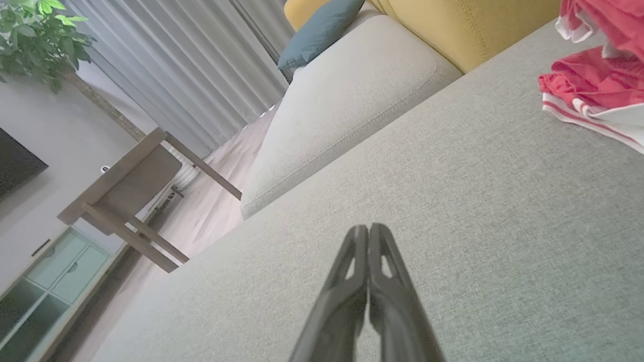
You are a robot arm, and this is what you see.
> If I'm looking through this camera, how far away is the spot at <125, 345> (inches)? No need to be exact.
Depth: 20 inches.
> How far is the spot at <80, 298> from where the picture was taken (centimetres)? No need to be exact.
Around 216 centimetres.
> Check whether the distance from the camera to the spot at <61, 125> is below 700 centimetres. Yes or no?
Yes
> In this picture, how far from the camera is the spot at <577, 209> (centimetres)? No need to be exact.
18 centimetres.
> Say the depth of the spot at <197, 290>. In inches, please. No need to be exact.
It's about 18 inches away.
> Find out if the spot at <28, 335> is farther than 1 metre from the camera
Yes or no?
Yes
